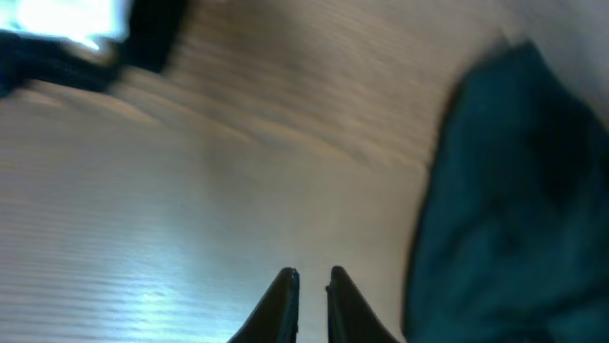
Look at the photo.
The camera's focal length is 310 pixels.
Question: Answer this for the image: the spot at (111, 120) closer to the camera than the spot at (343, 95)? Write 1 for yes and 0 for no.
Answer: 1

Question: Now determine: the spot at (518, 132) or the spot at (401, 259), which is farther from the camera?
Answer: The spot at (518, 132)

Question: what depth is the spot at (209, 73) at
Roughly is fine.
Answer: Roughly 10 inches

Question: Report the depth value at the spot at (429, 139). Roughly is fine.
Answer: Roughly 12 inches

Question: Estimate how far the spot at (343, 95) lies from the spot at (209, 73) in the physical scene. Roughly is fine.
Answer: Roughly 5 inches

